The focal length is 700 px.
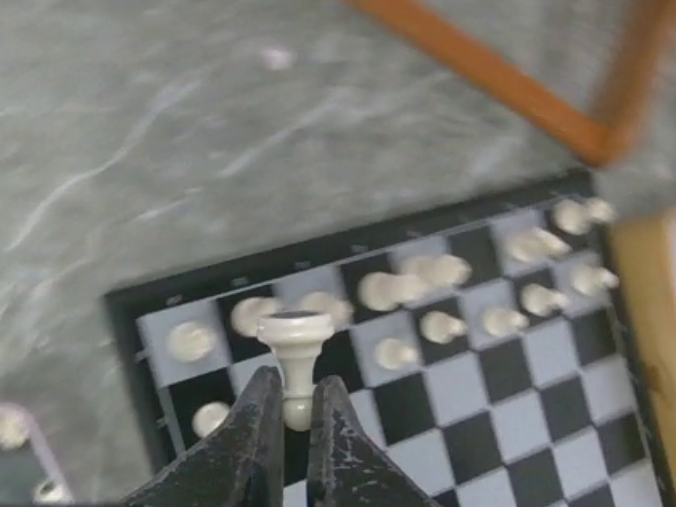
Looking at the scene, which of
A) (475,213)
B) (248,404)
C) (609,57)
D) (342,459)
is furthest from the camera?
(609,57)

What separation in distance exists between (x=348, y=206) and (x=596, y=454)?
7.82 inches

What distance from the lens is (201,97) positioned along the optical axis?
1.137 feet

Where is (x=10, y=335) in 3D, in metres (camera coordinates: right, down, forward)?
(-0.144, 0.036, 0.303)

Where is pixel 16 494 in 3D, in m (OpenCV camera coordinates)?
(-0.140, 0.105, 0.294)

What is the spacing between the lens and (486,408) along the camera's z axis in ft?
1.198

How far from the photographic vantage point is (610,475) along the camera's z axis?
1.278 feet

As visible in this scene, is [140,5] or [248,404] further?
[140,5]

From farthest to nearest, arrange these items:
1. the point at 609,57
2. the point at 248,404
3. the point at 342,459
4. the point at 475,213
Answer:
the point at 609,57
the point at 475,213
the point at 248,404
the point at 342,459

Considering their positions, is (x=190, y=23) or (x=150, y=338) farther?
(x=190, y=23)

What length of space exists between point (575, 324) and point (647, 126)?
14.7 cm

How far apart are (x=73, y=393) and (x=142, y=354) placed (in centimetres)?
3.7

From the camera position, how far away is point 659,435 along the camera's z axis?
0.406 metres

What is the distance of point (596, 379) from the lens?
39.3cm

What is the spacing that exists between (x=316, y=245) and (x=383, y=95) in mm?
97

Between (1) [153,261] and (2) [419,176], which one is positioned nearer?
(1) [153,261]

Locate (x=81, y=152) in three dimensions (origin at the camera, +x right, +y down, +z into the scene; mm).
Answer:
(-118, -46, 323)

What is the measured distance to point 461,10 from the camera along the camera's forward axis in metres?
0.405

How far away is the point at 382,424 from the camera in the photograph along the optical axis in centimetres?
34.3

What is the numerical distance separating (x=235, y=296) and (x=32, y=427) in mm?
106

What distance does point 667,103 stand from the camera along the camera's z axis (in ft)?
1.496

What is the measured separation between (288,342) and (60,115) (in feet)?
0.770

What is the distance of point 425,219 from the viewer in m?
0.365
